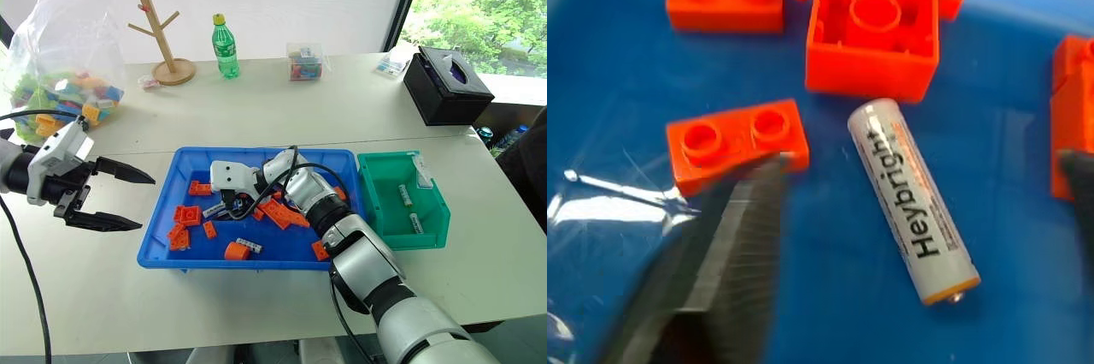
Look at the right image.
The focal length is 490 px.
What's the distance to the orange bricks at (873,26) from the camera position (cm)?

Looks like 13.8 centimetres.

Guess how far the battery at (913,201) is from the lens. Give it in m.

0.124 metres.

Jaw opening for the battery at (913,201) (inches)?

My estimate is 0.6 inches.

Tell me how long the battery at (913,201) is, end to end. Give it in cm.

Estimated 5.5 centimetres.

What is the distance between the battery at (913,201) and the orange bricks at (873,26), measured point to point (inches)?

Somewhere around 2.0 inches.

